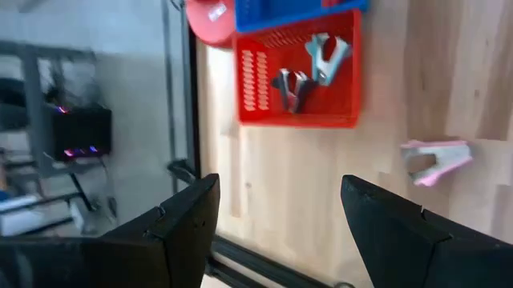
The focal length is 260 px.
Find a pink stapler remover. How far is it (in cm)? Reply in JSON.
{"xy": [451, 151], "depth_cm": 24.7}
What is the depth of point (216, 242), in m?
0.484
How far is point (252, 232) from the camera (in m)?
0.441
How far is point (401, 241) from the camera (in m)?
0.069
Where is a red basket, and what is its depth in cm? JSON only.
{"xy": [269, 49], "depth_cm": 35.4}
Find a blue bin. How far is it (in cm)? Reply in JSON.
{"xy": [260, 14], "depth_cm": 33.7}
